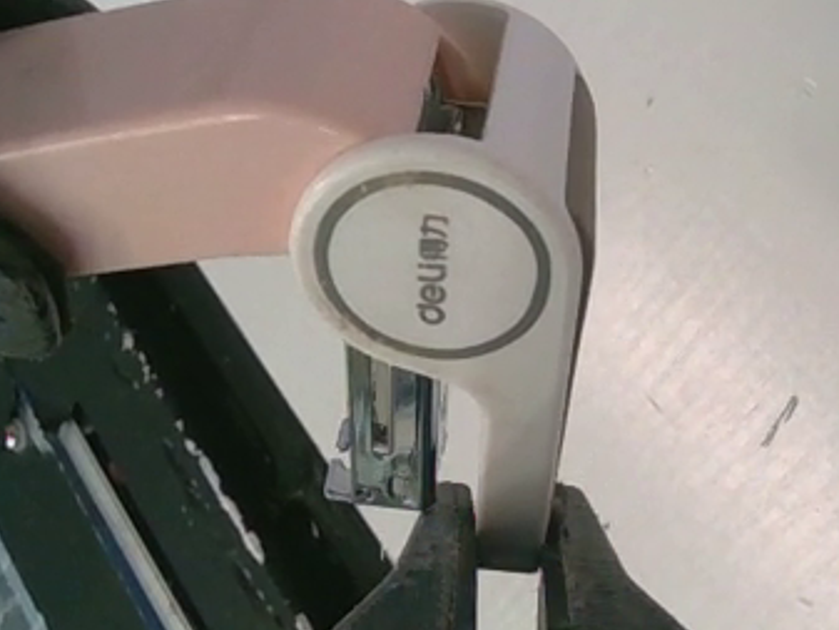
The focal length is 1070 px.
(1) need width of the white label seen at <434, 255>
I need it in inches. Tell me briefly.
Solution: Something like 0.8 in.
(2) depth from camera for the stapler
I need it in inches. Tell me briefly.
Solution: It's 3.5 in away.
